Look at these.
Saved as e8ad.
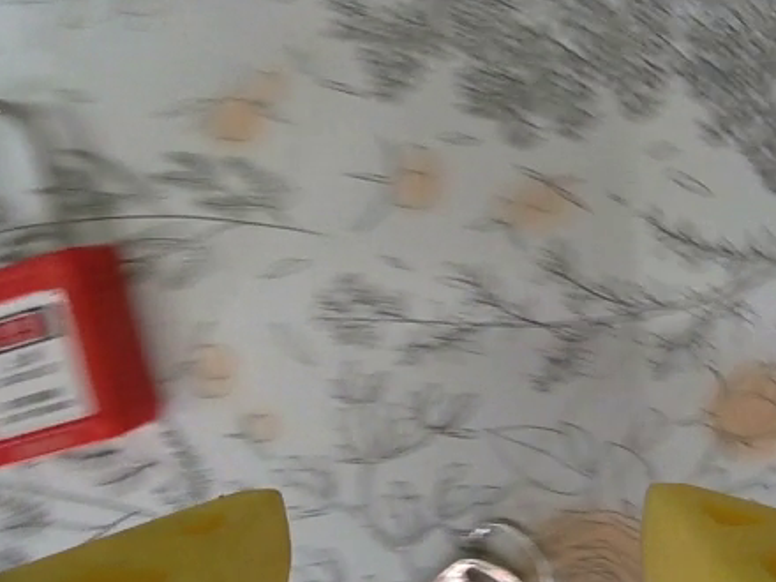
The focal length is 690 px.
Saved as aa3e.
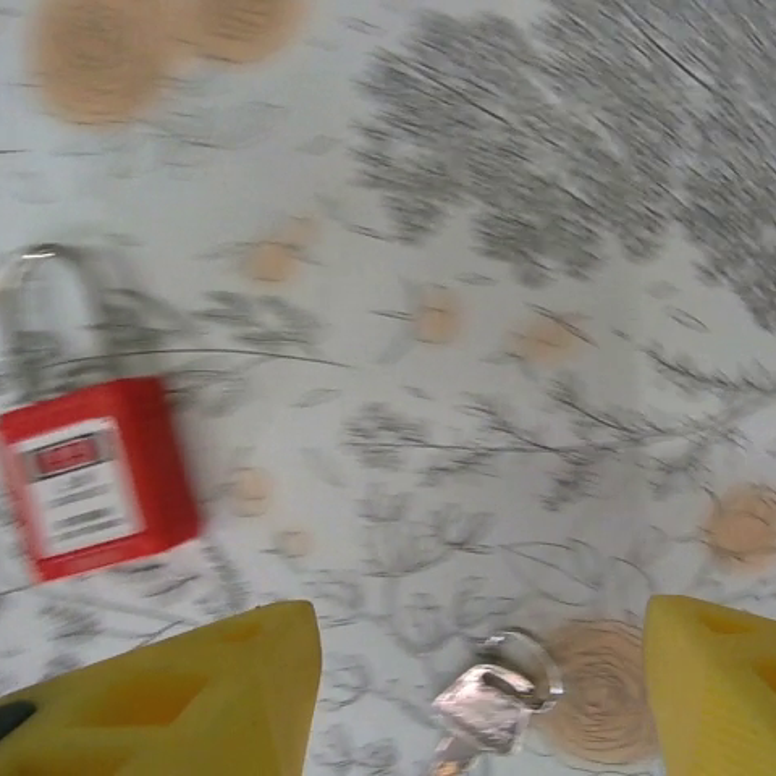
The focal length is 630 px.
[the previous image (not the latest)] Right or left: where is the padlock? left
